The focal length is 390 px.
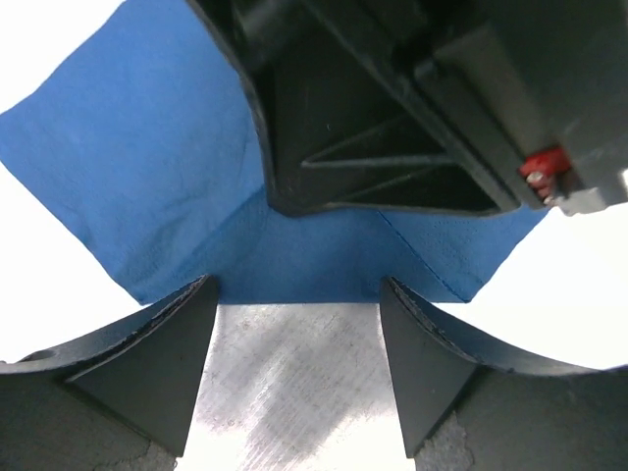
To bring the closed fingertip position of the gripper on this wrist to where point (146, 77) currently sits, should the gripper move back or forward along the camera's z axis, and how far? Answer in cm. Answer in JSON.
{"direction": "forward", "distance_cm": 2.1}

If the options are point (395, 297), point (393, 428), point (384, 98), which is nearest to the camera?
point (384, 98)

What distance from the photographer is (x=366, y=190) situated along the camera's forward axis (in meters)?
0.115

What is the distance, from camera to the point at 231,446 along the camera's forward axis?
0.158 m

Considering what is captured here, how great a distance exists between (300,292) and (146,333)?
3.22 inches

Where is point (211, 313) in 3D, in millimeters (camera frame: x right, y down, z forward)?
(-36, 27, 140)

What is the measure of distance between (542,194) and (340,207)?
2.46 inches

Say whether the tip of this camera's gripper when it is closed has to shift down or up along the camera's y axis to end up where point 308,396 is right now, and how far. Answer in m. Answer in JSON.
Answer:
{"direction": "down", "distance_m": 0.048}

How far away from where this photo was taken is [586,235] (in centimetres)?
17.1

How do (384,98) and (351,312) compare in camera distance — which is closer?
(384,98)

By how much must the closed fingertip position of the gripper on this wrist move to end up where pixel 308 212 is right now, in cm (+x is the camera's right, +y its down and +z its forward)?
(0.4, -2.7, -1.6)

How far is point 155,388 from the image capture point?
91mm

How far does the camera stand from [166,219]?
0.540 ft

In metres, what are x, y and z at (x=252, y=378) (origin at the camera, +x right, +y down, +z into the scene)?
(-0.025, 0.058, 0.161)

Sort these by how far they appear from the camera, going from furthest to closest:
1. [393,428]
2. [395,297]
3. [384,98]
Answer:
[393,428], [395,297], [384,98]

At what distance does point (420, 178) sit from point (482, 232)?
0.264 ft

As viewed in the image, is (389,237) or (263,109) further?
(389,237)

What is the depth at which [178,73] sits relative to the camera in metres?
0.171

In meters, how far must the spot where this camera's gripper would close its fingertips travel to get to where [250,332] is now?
0.033

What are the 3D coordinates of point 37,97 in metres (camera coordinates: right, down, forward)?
(-0.122, -0.063, 0.169)

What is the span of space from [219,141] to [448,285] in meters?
0.117

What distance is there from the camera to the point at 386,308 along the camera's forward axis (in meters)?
0.139

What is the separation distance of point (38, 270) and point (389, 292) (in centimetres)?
14.6

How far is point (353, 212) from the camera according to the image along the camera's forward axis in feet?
0.537

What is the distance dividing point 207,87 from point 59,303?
0.112 m

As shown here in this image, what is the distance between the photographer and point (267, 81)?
0.238 feet

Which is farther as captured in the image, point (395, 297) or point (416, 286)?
point (416, 286)
